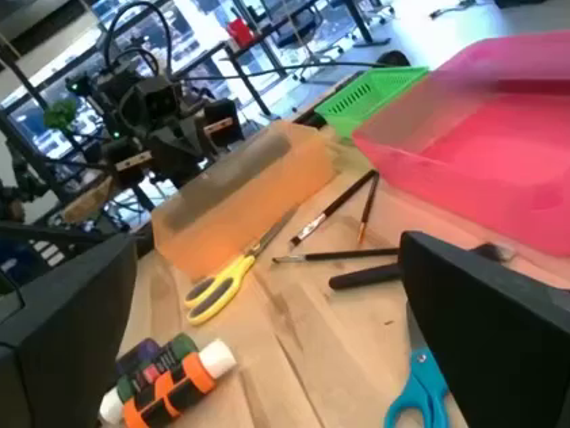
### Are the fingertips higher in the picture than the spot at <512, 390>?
Yes

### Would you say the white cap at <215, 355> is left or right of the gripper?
Left

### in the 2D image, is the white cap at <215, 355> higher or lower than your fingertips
Lower

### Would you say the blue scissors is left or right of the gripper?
Right

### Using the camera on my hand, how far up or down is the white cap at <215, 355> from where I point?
21.3 cm down

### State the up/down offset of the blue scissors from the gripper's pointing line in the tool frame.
14.9 cm down

